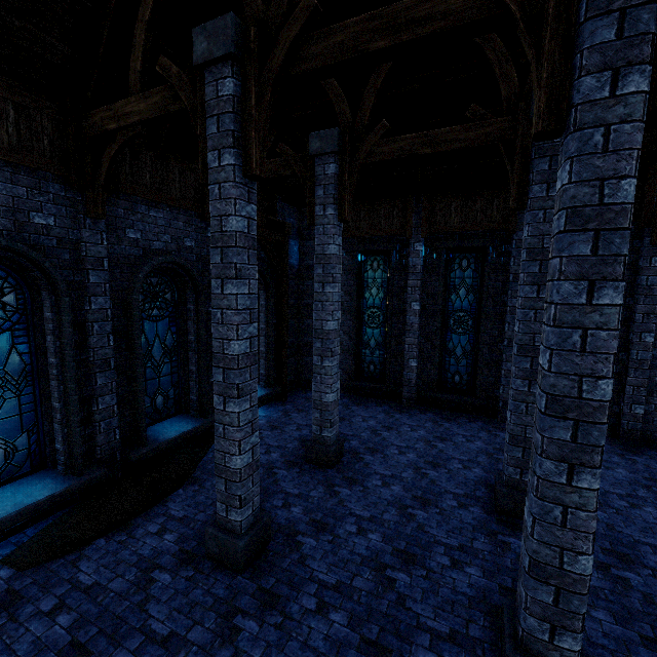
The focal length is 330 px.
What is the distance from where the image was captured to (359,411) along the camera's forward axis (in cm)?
1102

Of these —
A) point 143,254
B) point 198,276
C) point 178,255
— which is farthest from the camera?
point 198,276

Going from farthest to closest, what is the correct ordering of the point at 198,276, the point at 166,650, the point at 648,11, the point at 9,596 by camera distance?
the point at 198,276
the point at 9,596
the point at 166,650
the point at 648,11

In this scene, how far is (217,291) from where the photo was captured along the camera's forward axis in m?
4.45

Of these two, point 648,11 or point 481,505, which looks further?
point 481,505

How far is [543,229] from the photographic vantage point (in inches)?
212

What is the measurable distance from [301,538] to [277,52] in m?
6.89

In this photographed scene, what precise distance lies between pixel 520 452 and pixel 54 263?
345 inches

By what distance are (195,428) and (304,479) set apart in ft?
10.2

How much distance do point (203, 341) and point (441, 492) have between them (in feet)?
21.3

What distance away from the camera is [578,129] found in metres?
2.70

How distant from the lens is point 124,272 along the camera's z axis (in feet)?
22.0

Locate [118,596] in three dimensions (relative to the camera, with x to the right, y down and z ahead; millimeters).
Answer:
(-2771, 3543, 4336)

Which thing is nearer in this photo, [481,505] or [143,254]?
[481,505]

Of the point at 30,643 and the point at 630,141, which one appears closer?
the point at 630,141

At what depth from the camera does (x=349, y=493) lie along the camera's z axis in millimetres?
6605

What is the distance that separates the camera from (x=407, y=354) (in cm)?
1132

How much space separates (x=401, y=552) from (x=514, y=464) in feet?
8.44

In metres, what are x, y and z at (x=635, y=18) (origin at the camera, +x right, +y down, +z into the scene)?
(2.32, -2.33, 2.47)

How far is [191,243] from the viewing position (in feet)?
26.8

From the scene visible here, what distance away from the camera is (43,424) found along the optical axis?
596 cm

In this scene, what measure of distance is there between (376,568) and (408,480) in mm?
2446

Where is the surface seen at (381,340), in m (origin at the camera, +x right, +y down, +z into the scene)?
(1.96, 0.44, 12.19)
